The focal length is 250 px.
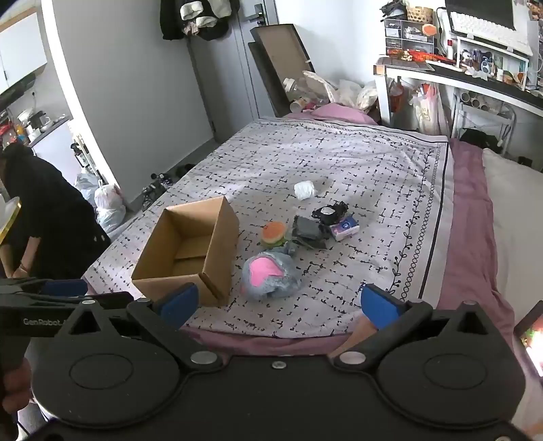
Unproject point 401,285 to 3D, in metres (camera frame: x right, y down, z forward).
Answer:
(0.203, 0.104, 0.379)

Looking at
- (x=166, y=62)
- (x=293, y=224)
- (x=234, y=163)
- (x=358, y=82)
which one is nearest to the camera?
(x=293, y=224)

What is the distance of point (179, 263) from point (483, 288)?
0.591 metres

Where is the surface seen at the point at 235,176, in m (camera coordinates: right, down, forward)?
(-0.126, -0.135, 0.718)

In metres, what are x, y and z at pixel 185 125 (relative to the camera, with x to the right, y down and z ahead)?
(-0.705, -0.740, 1.707)

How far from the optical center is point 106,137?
1210 mm

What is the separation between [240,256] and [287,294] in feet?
0.471

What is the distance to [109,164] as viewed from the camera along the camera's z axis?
4.222 feet

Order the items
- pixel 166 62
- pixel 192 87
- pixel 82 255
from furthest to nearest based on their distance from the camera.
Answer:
pixel 192 87 → pixel 166 62 → pixel 82 255

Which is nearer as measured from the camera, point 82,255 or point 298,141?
point 298,141

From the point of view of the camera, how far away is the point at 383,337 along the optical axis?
6.1 cm

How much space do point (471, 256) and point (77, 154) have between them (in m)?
2.086

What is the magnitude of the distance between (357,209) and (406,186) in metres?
0.153

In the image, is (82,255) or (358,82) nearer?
(82,255)

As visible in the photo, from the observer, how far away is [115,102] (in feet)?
3.850

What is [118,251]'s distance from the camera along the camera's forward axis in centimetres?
56.6

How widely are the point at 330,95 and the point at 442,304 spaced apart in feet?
3.034

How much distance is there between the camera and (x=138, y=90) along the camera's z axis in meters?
1.278

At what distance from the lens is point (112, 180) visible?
54.73 inches

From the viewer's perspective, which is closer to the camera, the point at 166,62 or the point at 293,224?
the point at 293,224

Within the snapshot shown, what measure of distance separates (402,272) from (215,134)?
1935 mm

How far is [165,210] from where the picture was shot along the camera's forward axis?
520 millimetres

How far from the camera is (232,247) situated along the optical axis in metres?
0.491
